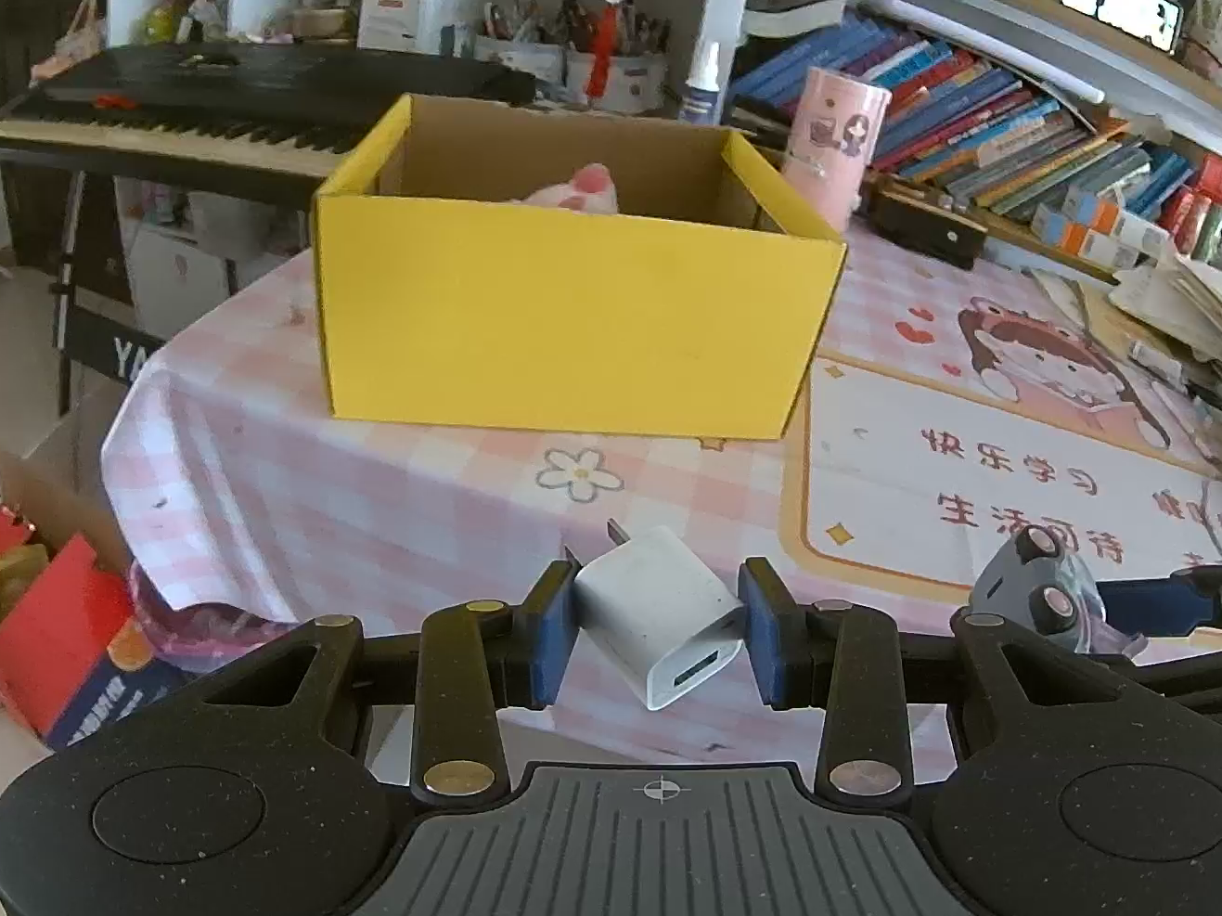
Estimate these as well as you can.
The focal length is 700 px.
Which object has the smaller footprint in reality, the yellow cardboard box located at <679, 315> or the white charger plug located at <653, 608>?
the white charger plug

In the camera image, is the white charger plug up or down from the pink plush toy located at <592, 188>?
down

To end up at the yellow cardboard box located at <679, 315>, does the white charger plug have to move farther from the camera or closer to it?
farther

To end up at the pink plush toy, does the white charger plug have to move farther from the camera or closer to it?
farther

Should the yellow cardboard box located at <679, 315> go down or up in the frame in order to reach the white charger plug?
down

